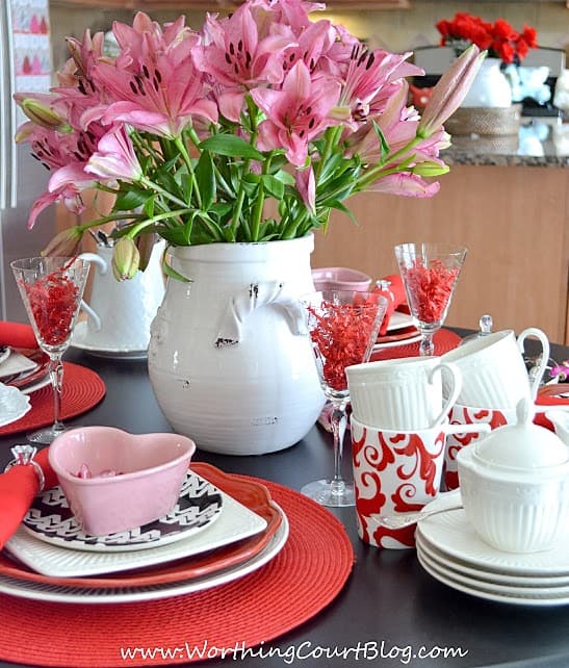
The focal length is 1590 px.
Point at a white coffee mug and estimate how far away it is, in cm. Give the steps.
Position in the image: (403, 392)
Edges: (350, 395), (460, 389)
Apparent size = √((460 - 350)² + (395 - 389)²) = 110 px
Actual size ≈ 9.6 cm
Distance from the camera = focal length × actual size / apparent size = 1590 × 9.6 / 110 = 138.8 cm
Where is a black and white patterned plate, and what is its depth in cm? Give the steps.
Position in the image: (144, 537)
Edges: (27, 529), (221, 510)
Apparent size = √((221 - 27)² + (529 - 510)²) = 195 px
Actual size ≈ 17.0 cm
Distance from the camera = focal length × actual size / apparent size = 1590 × 17.0 / 195 = 138.6 cm
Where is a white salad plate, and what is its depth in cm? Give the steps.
Position in the image: (129, 560)
Edges: (13, 556), (266, 524)
Apparent size = √((266 - 13)² + (556 - 524)²) = 255 px
Actual size ≈ 21.6 cm
Distance from the camera = focal length × actual size / apparent size = 1590 × 21.6 / 255 = 134.7 cm
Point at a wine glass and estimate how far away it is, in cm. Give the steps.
Position in the image: (332, 357)
Edges: (330, 505), (346, 290)
Apparent size = √((346 - 330)² + (505 - 290)²) = 216 px
Actual size ≈ 20.5 cm
Distance from the camera = focal length × actual size / apparent size = 1590 × 20.5 / 216 = 150.9 cm
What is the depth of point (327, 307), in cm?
151.0
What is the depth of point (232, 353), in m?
1.63
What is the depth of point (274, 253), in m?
1.63
